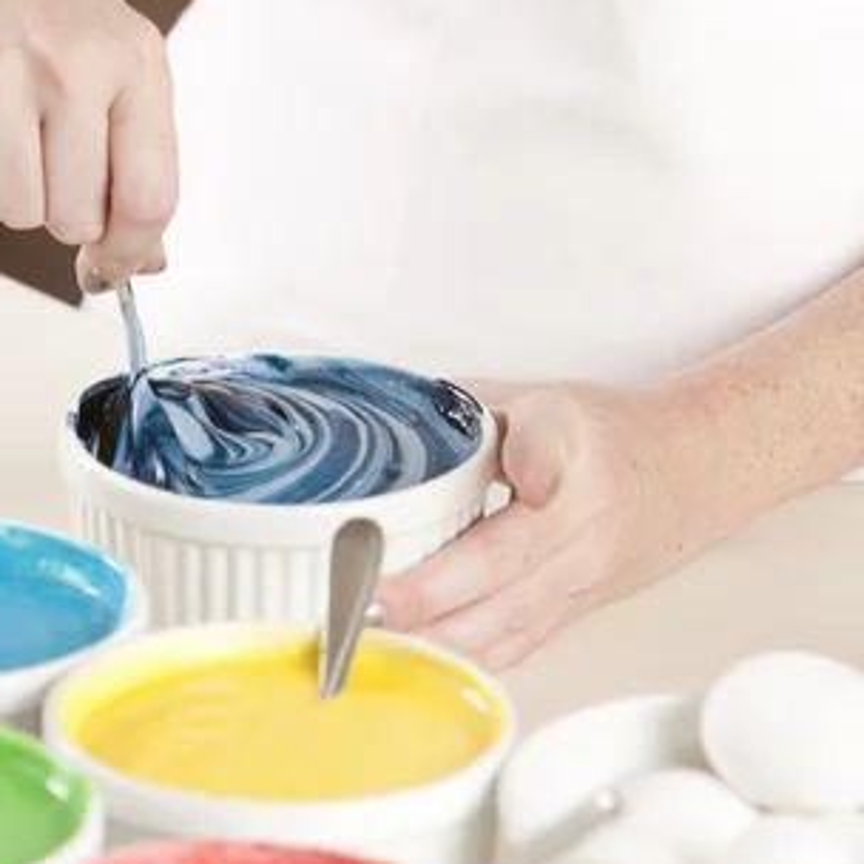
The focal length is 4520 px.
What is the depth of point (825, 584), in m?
1.265
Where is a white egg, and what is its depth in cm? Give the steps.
Position in the image: (788, 848)
Endpoints: (720, 854), (848, 845)
Size in the image = sqrt((848 - 720)^2 + (854 - 845)^2) = 128 px
Physical size ≈ 2.8 cm
Depth = focal length * physical size / size in the image = 4520 * 2.8 / 128 = 98.9 cm
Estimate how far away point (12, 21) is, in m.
1.175
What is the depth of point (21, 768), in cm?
101.8
